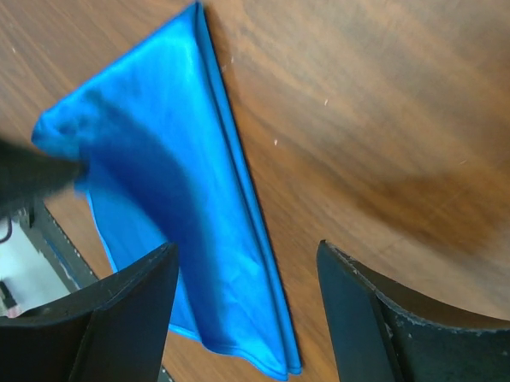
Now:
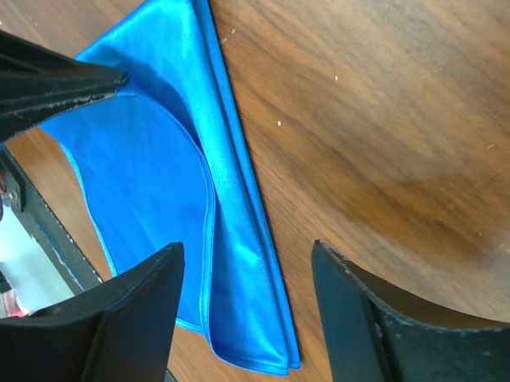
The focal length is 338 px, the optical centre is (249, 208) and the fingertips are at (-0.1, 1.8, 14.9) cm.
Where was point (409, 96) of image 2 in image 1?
[390, 118]
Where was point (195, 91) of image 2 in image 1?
[197, 115]
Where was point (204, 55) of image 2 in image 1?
[206, 81]
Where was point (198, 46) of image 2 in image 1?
[200, 73]
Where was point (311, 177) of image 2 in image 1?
[306, 190]
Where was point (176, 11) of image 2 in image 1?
[180, 42]
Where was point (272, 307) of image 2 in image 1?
[272, 314]
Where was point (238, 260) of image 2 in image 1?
[240, 270]
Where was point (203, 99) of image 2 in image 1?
[204, 122]
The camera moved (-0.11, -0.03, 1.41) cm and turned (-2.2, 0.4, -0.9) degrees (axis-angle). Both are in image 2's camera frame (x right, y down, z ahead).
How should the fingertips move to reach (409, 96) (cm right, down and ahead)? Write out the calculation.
Same point in image 1: (390, 118)
Lens distortion: small
Corrected for the turn = (390, 118) rotated by (2.2, -0.4, 0.9) degrees = (390, 106)
Shift in x = 390 - 409 = -19 px
Pixels from centre = 390 - 249 = 141 px
Depth = (focal length × move right - pixels from centre × move ahead) / shift = (338 × (-0.11) - 141 × 1.41) / (-19) = (-37.18 - 198.81) / (-19) = -235.99 / (-19) = 12.4 cm
Right of the camera = (x - centre x) × depth / focal length = (409 - 249) × 12.4 / 338 = 5.9 cm
Down from the camera = (y - centre y) × depth / focal length = (96 - 208) × 12.4 / 338 = -4.1 cm
Offset = (right, down, depth) - fingertips = (5.9, -4.1, 12.4) - (-0.1, 1.8, 14.9) = (6.0, -5.9, -2.5) cm
Between the fingers? no
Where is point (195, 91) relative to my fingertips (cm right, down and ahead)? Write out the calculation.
Same point in image 1: (197, 115)
Lens distortion: small
Corrected for the turn = (197, 115) rotated by (2.2, -0.4, 0.9) degrees = (196, 100)
Shift in y = 100 - 91 = 9 px, too small to triangulate
Estimated depth ≈ 18.4 cm
Right of the camera = (x - centre x) × depth / focal length = (195 - 249) × 18.4 / 338 = -2.9 cm
Down from the camera = (y - centre y) × depth / focal length = (91 - 208) × 18.4 / 338 = -6.4 cm
Offset = (right, down, depth) - fingertips = (-2.9, -6.4, 18.4) - (-0.1, 1.8, 14.9) = (-2.8, -8.2, 3.5) cm
Between the fingers? no
